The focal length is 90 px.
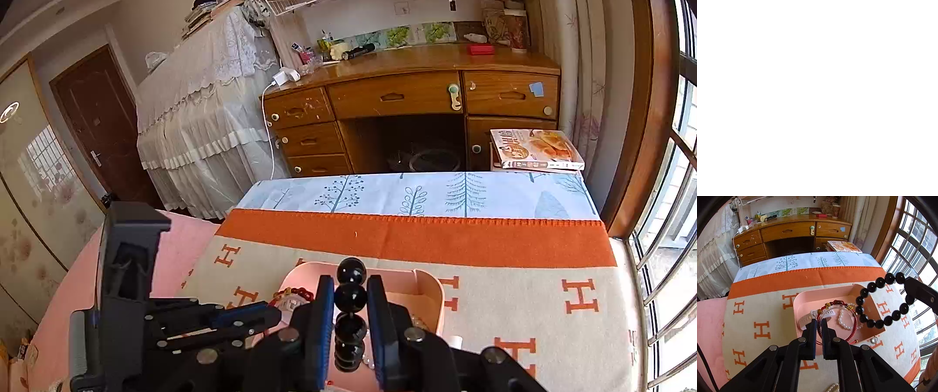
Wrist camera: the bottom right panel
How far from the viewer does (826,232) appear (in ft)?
2.271

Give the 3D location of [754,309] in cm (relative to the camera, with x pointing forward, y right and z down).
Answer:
(21.0, -16.9, 3.1)

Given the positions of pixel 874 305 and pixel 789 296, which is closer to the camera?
pixel 874 305

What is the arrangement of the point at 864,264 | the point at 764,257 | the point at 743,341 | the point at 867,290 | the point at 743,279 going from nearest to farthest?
the point at 867,290, the point at 743,341, the point at 743,279, the point at 864,264, the point at 764,257

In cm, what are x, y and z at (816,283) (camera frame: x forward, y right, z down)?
(26.6, -0.1, -4.1)

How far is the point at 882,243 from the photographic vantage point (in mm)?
524

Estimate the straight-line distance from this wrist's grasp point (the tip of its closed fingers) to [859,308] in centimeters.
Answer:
7.1

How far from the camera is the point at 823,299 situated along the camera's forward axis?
0.237m

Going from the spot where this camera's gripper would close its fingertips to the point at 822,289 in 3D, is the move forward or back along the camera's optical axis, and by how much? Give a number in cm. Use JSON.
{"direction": "forward", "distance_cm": 7.2}

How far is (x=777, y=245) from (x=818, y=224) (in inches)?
19.63

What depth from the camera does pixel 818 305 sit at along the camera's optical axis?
0.747ft

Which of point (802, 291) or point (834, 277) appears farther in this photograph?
point (834, 277)

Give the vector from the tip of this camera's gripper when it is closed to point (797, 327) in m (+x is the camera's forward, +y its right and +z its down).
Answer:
(0.030, -0.034, 0.018)

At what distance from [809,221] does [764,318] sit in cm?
79.9

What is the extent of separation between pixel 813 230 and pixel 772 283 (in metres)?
0.698

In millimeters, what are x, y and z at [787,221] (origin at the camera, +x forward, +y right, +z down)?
(550, -247, -640)

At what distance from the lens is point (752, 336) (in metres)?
0.173

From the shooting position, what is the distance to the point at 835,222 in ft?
1.997

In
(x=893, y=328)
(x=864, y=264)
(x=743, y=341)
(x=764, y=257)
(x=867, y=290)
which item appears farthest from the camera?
(x=764, y=257)

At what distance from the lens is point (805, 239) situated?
78.0 centimetres

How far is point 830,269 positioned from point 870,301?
0.571ft

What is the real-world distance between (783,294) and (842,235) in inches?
33.35

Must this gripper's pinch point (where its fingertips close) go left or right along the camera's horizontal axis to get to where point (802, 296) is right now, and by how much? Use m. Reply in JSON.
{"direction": "left", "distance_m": 0.031}

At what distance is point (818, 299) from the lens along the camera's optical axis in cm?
23.3

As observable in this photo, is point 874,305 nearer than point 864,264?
Yes

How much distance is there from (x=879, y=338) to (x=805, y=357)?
22.0 centimetres

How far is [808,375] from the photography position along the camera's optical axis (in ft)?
0.466
